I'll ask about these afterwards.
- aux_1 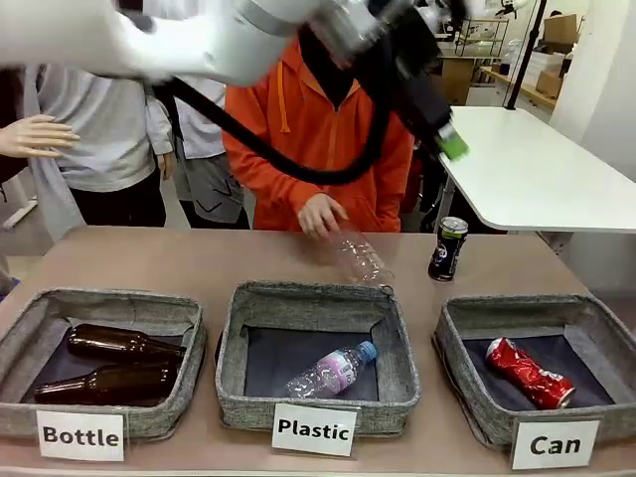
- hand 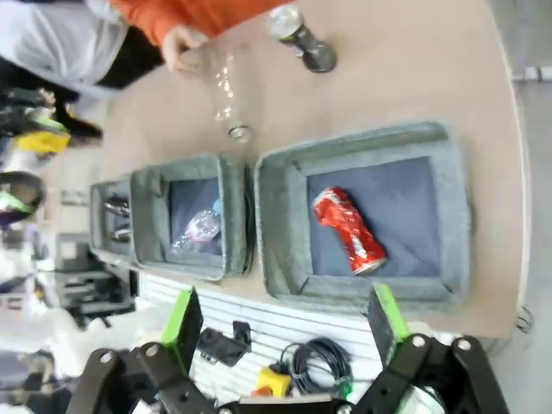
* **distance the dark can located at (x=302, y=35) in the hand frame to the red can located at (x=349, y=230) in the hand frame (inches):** 11
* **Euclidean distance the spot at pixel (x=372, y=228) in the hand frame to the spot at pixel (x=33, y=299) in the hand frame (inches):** 122
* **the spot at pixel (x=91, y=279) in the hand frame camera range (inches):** 82
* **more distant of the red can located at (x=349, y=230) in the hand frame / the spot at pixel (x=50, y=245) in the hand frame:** spot at pixel (x=50, y=245) in the hand frame
